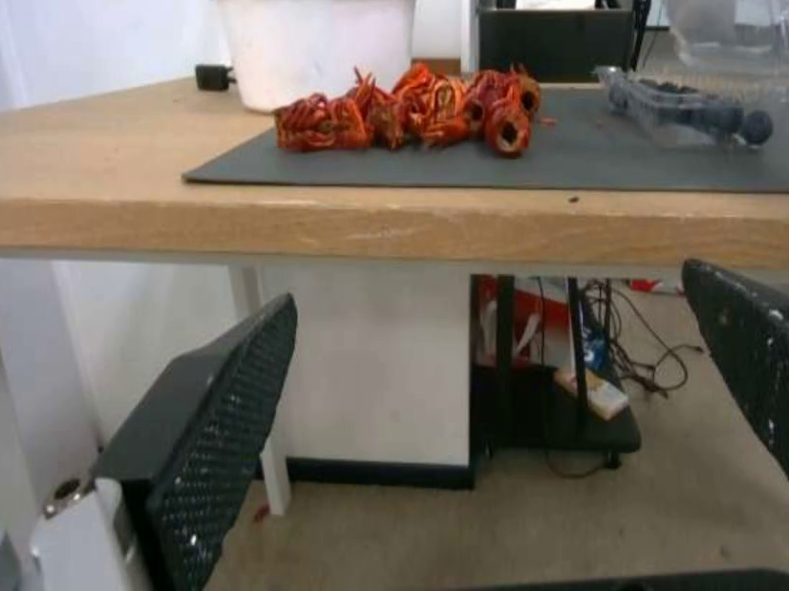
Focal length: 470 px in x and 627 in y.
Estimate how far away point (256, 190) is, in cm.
27.5
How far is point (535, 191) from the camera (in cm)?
26.3
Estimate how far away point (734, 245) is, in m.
0.231
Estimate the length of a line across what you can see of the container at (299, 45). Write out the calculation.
Physical size ≈ 18.9 cm
Edges: (229, 48), (411, 42)
Apparent size = sqrt((411 - 229)^2 + (48 - 42)^2) = 182 px
